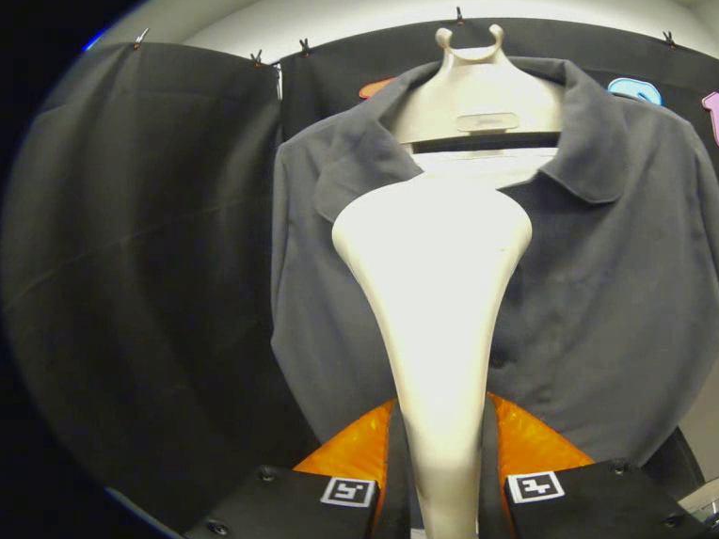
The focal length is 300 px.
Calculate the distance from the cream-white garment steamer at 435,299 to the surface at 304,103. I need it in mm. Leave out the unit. 1012
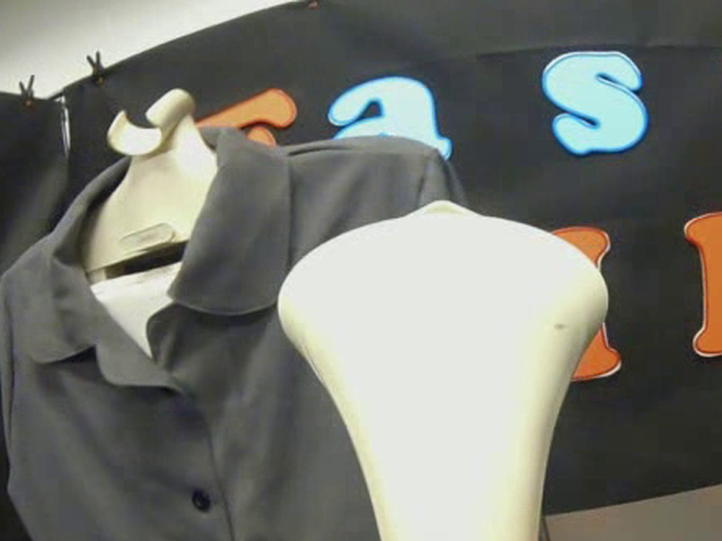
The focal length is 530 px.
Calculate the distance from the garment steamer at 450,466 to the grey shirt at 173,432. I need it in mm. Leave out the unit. 283
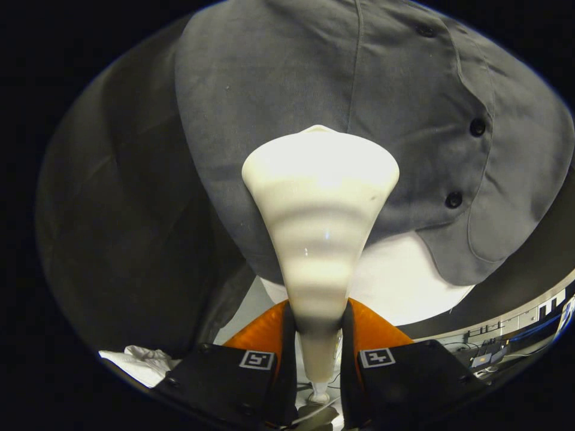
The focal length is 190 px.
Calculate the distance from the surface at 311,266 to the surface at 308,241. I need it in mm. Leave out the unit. 18
